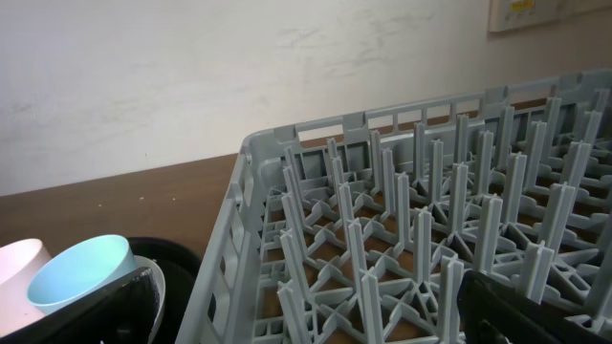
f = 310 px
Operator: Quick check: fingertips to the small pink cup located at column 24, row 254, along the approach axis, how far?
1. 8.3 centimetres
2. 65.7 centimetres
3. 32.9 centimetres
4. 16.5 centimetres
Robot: 4
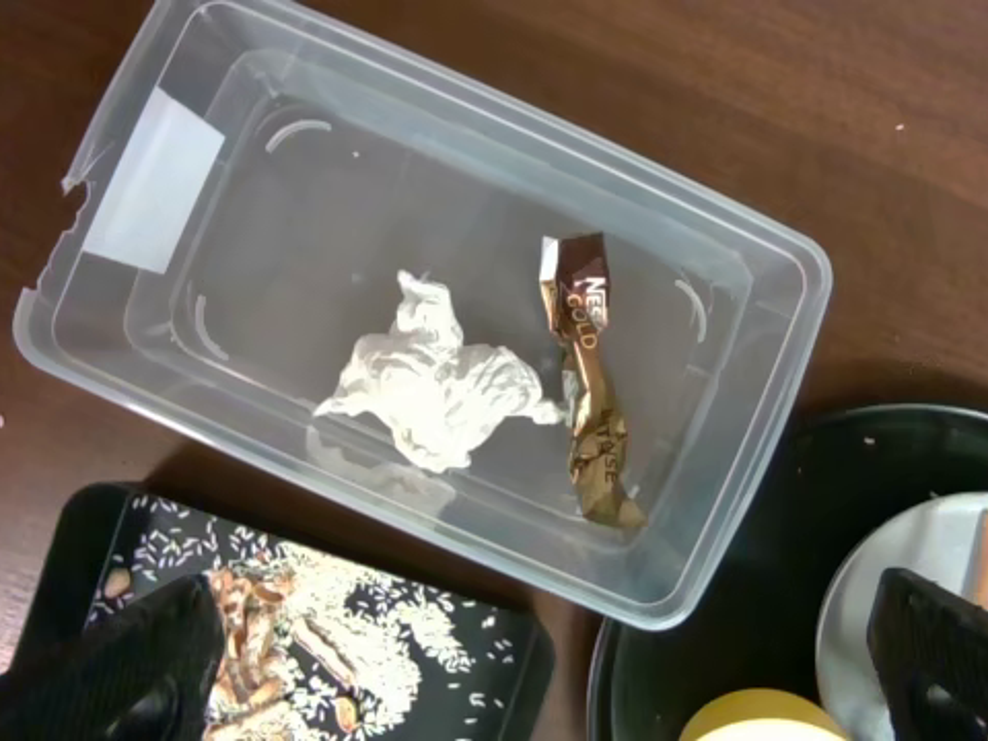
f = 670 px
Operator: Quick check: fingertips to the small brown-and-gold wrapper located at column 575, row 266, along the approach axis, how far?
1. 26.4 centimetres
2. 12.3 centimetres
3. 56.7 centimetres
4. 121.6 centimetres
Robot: 1
